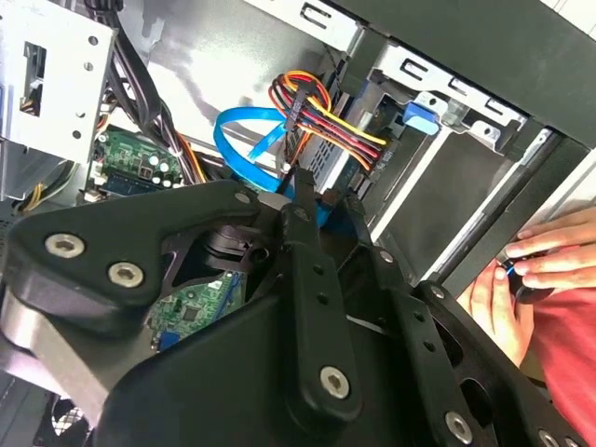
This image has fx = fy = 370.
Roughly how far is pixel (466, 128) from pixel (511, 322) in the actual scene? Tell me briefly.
The Euclidean distance from pixel (466, 128) to pixel (511, 322) measures 36.4cm.
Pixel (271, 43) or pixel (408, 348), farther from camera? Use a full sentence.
Of the pair pixel (271, 43) and pixel (408, 348), the one farther out is pixel (271, 43).
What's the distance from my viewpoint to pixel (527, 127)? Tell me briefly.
The depth at pixel (527, 127) is 17.6cm.
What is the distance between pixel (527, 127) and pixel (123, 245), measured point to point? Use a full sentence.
A straight line from pixel (527, 127) to pixel (123, 245) would be 18.5cm long.
